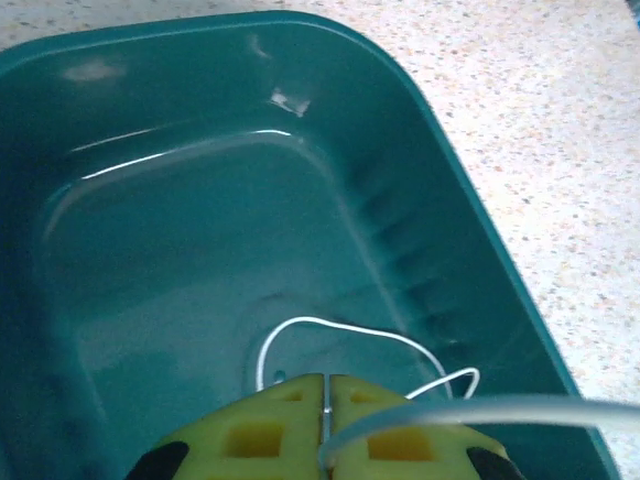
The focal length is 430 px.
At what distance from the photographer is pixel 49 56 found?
0.386 feet

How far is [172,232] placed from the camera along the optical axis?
0.177 metres

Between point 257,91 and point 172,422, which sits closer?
point 172,422

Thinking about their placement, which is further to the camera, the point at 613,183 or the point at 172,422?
the point at 613,183

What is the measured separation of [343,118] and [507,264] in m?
0.093

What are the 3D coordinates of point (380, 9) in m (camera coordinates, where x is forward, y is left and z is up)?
(0.270, -0.038, 0.146)

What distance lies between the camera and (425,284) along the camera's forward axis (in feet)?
0.637

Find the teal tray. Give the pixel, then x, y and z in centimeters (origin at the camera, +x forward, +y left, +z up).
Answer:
(464, 198), at (16.3, -5.5, 1.6)

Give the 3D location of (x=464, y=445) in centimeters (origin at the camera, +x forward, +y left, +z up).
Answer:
(6.3, -2.1, -3.0)

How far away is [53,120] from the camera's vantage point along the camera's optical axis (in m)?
0.134

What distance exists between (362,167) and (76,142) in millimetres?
117

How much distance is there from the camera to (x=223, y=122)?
187mm

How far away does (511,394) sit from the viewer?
0.175m

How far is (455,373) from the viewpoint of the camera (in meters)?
0.194

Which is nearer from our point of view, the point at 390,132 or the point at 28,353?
the point at 28,353

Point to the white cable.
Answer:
(344, 327)

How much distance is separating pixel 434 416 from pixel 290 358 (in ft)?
0.399

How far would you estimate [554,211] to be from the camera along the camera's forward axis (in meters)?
0.280

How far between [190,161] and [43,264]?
2.74 inches
